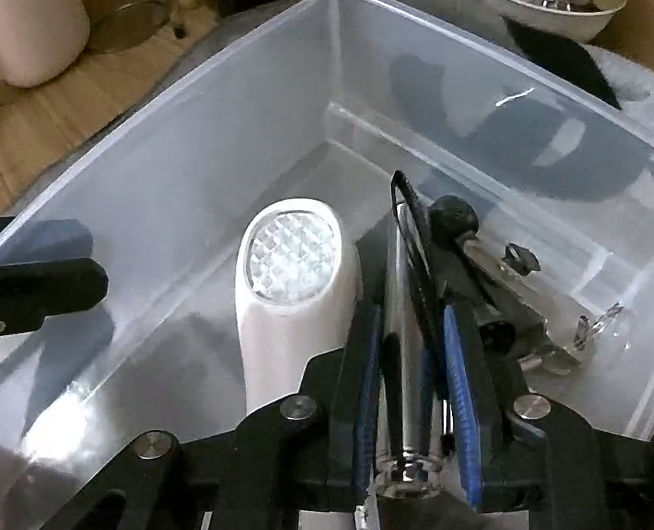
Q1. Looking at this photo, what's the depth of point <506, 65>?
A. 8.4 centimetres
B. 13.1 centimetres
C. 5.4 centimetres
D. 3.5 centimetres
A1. B

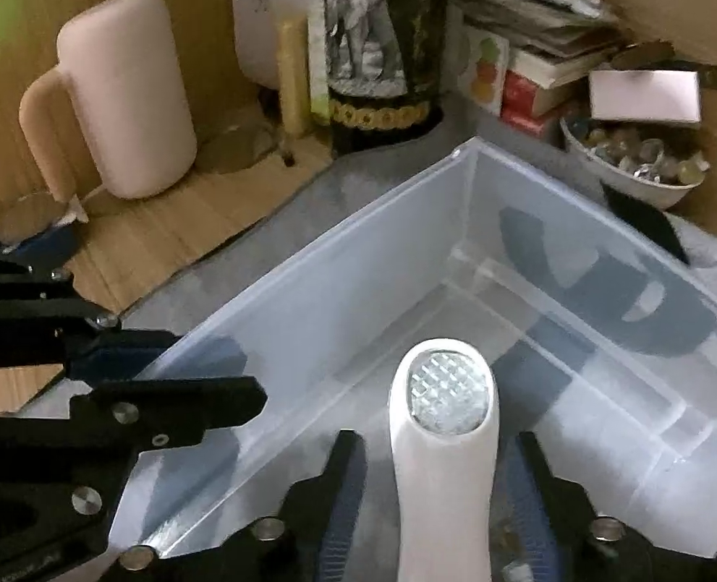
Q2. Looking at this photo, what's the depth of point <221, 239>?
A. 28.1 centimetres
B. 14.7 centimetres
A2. A

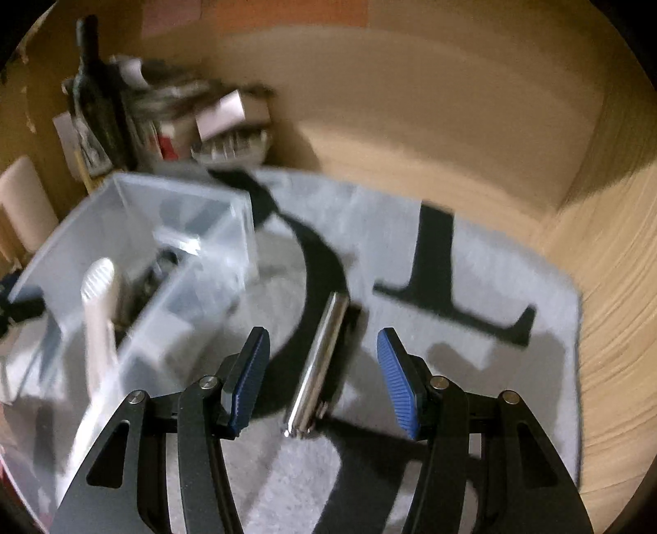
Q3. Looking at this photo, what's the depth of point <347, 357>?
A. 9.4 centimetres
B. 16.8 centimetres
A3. B

